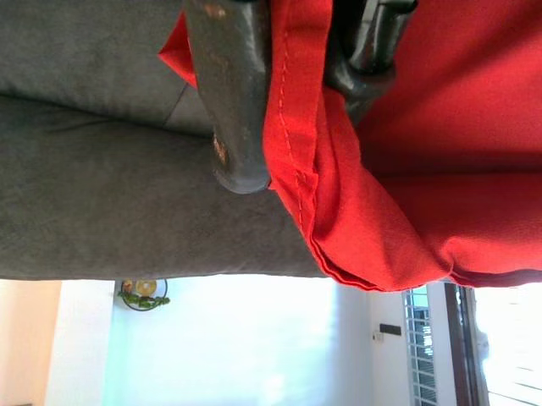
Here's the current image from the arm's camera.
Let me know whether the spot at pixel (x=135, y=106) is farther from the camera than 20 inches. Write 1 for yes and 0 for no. 0
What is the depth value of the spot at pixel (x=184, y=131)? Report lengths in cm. 47.9 centimetres
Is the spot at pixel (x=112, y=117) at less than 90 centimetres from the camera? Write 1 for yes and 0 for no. 1
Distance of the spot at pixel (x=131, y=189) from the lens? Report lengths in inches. 16.7 inches
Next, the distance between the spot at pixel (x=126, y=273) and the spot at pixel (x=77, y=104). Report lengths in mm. 228 millimetres
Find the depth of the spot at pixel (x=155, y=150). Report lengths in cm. 44.4 centimetres
